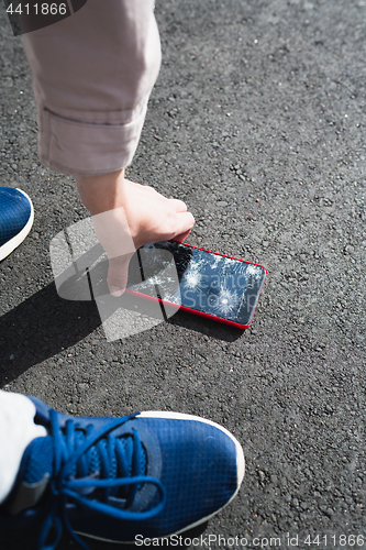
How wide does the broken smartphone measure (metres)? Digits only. 0.063
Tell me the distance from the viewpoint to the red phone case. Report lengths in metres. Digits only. 0.527
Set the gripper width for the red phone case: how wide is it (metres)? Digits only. 0.066
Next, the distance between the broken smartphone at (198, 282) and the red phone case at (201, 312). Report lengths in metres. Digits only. 0.035
